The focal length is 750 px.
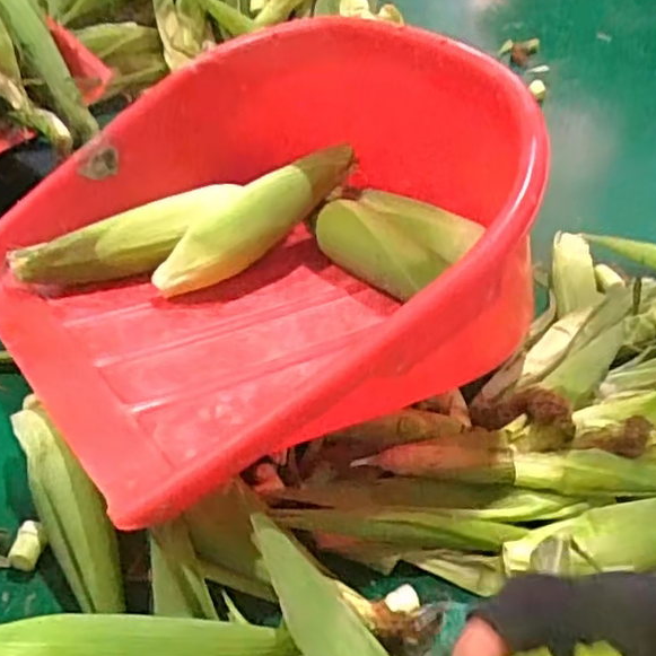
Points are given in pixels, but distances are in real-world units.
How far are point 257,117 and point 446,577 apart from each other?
0.505 meters

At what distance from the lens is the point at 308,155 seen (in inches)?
32.61

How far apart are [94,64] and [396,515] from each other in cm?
69.8

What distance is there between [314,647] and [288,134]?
553 millimetres

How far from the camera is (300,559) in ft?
1.578

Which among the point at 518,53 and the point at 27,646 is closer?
the point at 27,646

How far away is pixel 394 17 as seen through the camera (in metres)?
1.375

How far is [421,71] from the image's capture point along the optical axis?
0.706 m

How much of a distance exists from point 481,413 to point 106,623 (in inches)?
13.61

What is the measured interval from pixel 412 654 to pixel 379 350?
22.0cm

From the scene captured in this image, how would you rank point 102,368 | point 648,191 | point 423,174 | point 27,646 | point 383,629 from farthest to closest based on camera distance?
1. point 648,191
2. point 423,174
3. point 102,368
4. point 383,629
5. point 27,646

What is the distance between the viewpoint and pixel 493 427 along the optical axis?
2.044ft

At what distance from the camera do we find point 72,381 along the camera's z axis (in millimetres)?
607

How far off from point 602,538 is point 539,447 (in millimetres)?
91

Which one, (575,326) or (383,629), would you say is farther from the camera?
(575,326)

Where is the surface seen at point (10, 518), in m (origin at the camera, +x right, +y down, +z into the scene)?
(-0.245, 0.148, 0.581)

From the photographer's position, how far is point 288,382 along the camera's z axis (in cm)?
62.8

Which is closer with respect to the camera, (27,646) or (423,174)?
(27,646)

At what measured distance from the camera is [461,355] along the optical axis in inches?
23.26

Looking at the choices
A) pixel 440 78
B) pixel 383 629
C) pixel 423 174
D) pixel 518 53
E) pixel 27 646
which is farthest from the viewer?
pixel 518 53

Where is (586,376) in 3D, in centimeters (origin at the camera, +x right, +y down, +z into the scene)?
(22.9, 4.3, 66.1)

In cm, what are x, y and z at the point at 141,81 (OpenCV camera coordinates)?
(-27.4, -36.1, 113.1)

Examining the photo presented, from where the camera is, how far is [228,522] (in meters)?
0.532
